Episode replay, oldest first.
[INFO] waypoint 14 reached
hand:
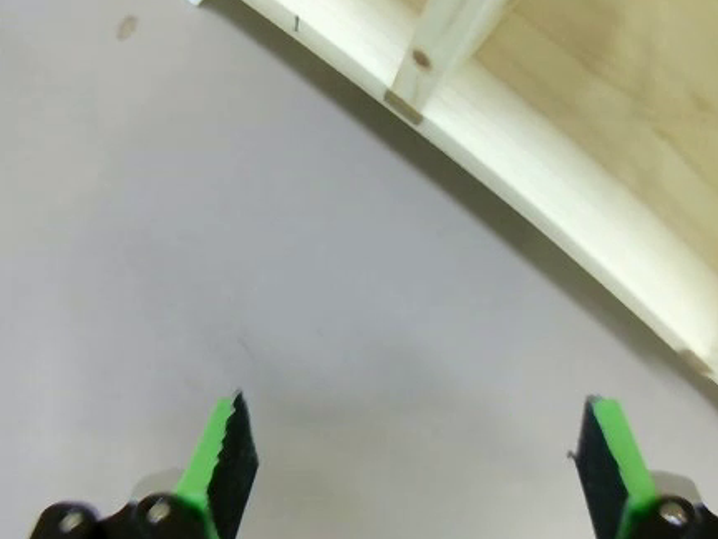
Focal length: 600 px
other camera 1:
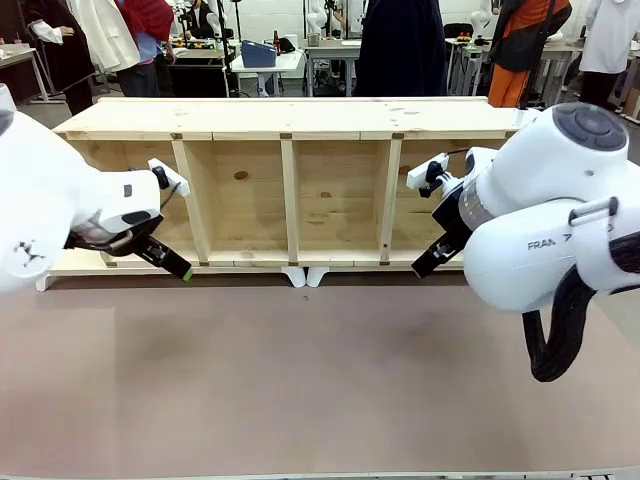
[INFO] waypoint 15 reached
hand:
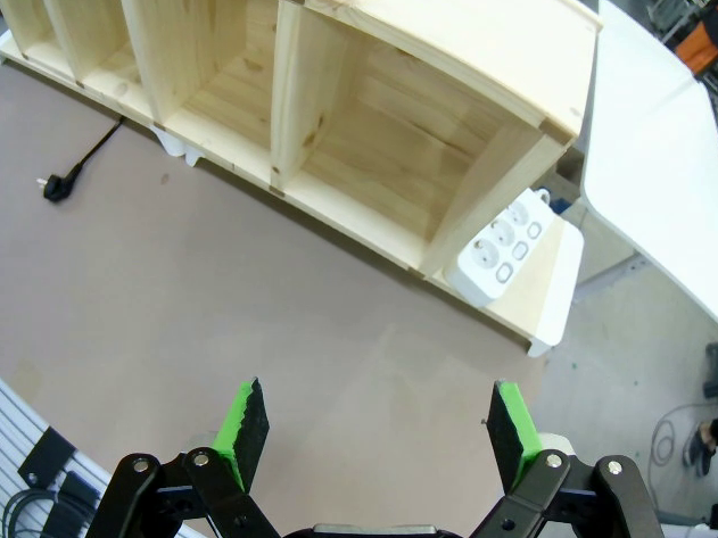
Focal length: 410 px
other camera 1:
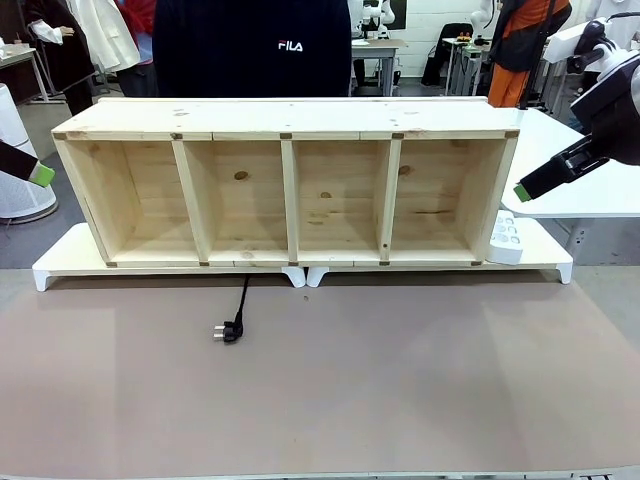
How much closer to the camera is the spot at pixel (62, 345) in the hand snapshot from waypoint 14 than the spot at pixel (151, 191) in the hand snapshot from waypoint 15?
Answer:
22.1 centimetres
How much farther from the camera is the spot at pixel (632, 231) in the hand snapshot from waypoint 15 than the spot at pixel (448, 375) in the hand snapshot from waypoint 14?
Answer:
39.0 centimetres
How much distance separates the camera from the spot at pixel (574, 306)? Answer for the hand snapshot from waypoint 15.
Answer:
171.4 centimetres
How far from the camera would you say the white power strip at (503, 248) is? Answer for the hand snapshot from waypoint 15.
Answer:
48.1 centimetres
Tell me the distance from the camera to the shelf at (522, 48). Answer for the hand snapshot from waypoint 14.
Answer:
26.7 centimetres
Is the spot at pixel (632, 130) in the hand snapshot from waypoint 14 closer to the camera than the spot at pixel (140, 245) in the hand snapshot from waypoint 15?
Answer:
yes
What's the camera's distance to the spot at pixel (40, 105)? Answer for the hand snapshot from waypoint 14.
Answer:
30.3 centimetres
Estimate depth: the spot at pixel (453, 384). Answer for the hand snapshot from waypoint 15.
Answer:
50.7 centimetres
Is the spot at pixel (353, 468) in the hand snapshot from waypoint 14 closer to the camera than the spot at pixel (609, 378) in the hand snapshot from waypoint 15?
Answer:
yes
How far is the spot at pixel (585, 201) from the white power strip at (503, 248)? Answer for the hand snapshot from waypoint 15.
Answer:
36.0 centimetres
